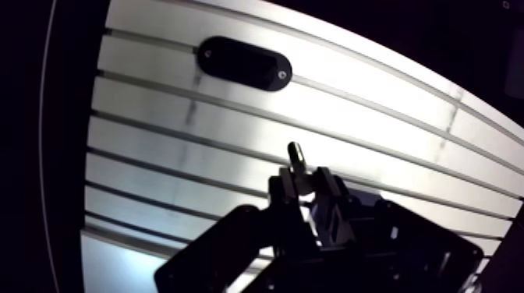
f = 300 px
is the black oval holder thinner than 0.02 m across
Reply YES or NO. NO.
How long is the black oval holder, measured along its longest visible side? The maximum extent of the black oval holder is roughly 0.107 m.
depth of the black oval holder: The estimated depth of the black oval holder from the camera is 0.309 m.
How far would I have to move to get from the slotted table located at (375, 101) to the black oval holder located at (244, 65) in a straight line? As the crow flies, the slotted table to the black oval holder is 0.165 m.
